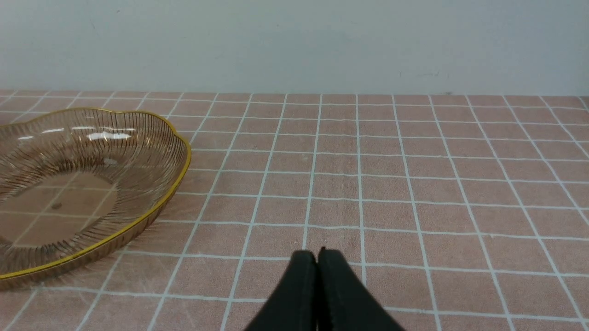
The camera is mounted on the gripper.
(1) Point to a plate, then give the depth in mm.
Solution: (151,215), 321 millimetres
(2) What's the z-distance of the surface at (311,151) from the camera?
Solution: 454 millimetres
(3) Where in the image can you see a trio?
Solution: can't see any trio
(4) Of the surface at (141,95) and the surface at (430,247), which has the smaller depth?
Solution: the surface at (430,247)
